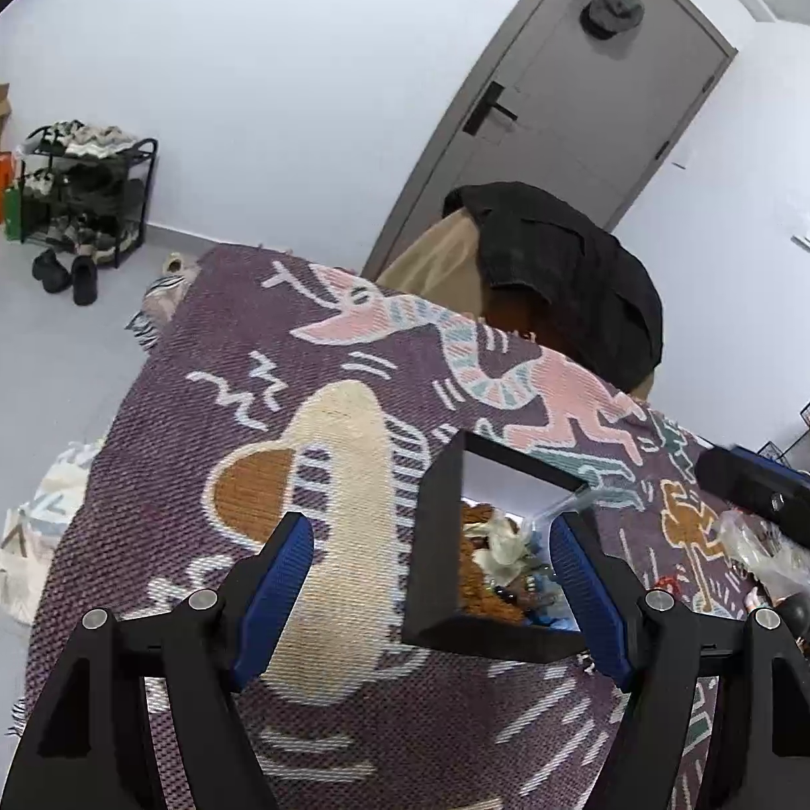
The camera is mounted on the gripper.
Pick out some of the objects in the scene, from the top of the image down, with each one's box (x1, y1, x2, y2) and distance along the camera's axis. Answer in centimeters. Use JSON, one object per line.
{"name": "black jacket", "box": [443, 183, 662, 391], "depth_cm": 65.6}
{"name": "black box", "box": [402, 431, 586, 663], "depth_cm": 25.9}

